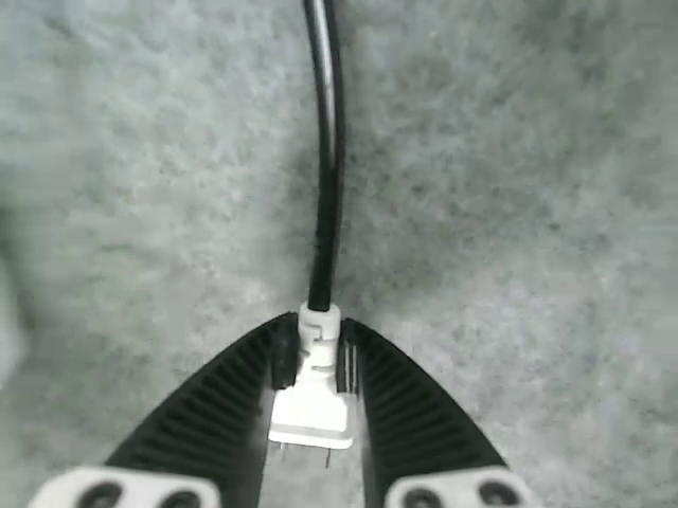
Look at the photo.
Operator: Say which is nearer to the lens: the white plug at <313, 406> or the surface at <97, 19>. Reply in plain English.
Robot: I'd say the surface at <97, 19>.
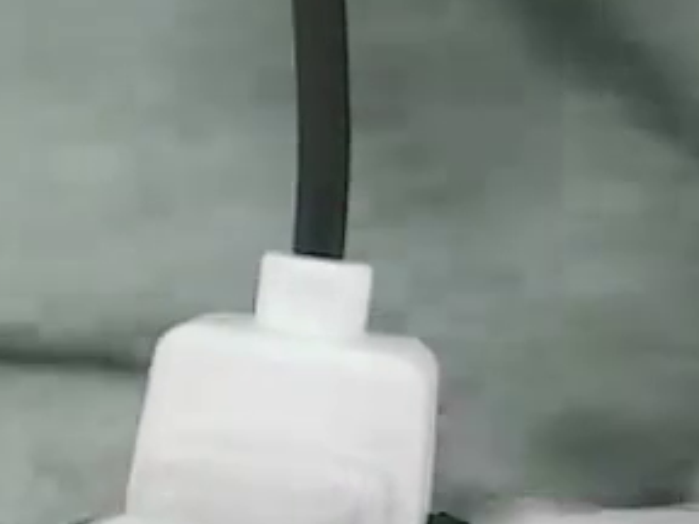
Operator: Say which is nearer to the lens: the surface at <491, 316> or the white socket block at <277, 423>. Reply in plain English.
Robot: I'd say the white socket block at <277, 423>.
